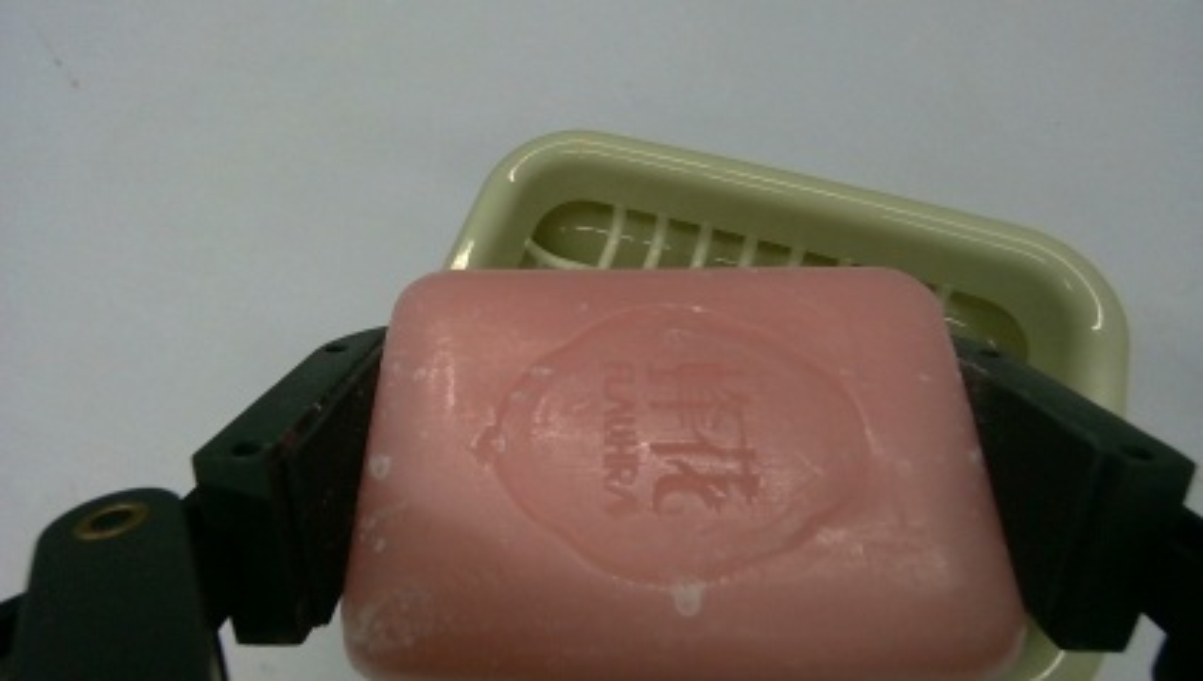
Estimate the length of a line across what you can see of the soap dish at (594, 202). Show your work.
Actual size ≈ 12.0 cm
Edge pixels: (482, 191), (1126, 328)
Size in pixels = √((1126 − 482)² + (328 − 191)²) = 658 px
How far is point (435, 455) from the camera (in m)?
0.07
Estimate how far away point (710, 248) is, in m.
0.13
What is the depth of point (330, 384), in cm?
7.6
